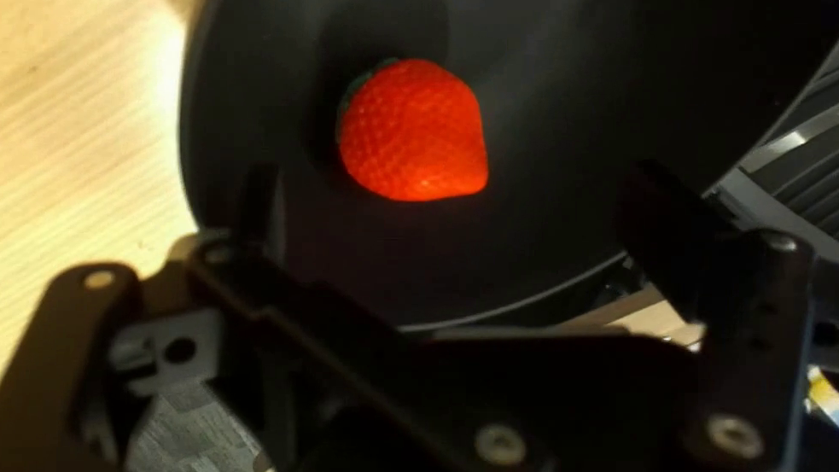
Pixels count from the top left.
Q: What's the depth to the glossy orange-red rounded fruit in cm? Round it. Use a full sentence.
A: The glossy orange-red rounded fruit sits 17 centimeters from the camera.
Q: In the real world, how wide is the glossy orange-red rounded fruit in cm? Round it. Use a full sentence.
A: The breadth of the glossy orange-red rounded fruit is about 4 centimeters.
